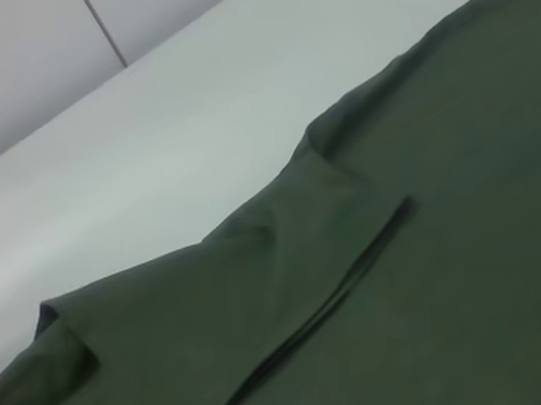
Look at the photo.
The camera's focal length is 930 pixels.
Tell me how far into the scene the spot at pixel x=59, y=213 sits, measured from the camera. Answer: 28.3 in
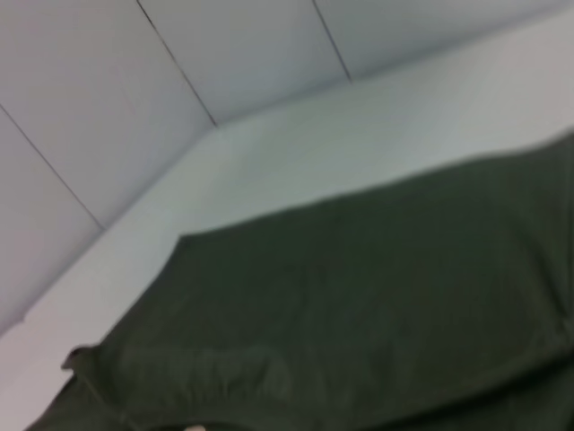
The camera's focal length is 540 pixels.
Tell me how far into the scene the spot at pixel x=86, y=77 sits, measured from the camera. Answer: 41.4 in
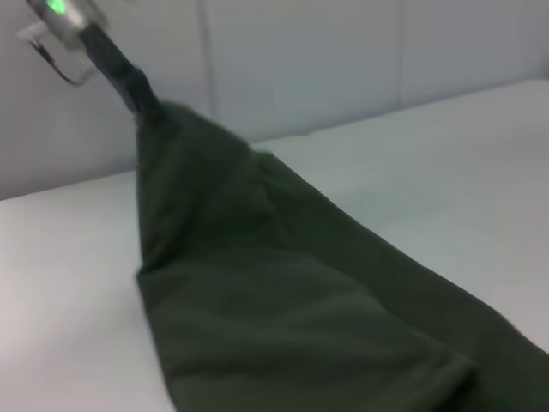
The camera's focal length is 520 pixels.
Tell me how far into the scene the spot at pixel x=483, y=81 sits, measured from the camera. Answer: 45.9 in
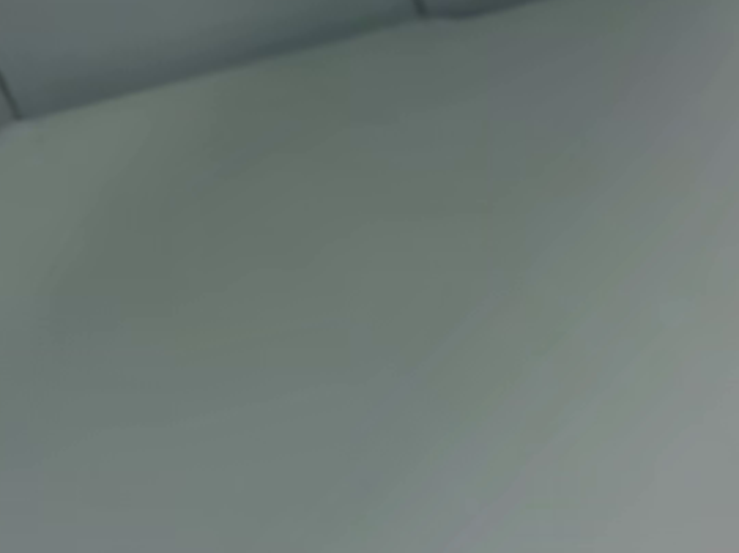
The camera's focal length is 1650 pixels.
Tell me how far into the scene the spot at pixel x=80, y=209 sits, measured from the camera. Answer: 41.1 in
